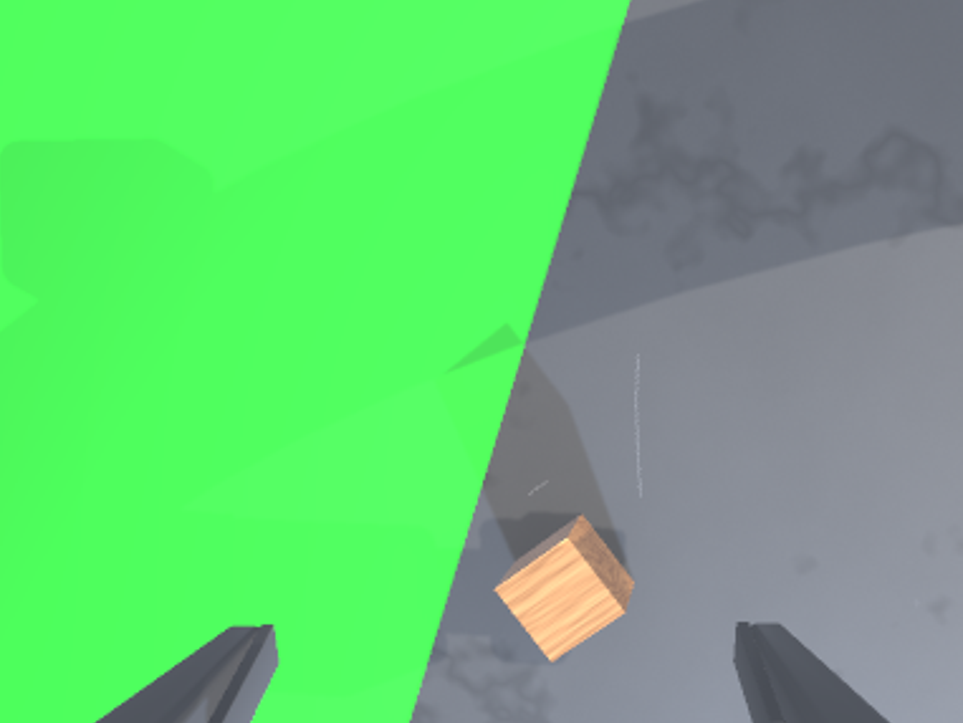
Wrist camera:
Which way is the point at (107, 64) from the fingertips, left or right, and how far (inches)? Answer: Measured sideways from the fingers, the position of the point at (107, 64) is 4.0 inches to the left.
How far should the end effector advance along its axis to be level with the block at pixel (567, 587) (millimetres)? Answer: The approach-axis offset between the TCP and the block at pixel (567, 587) is 42 millimetres.
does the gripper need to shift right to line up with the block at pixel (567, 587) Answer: yep
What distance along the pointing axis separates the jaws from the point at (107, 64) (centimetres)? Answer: To be level with the point at (107, 64), the gripper must still advance 10.7 centimetres.
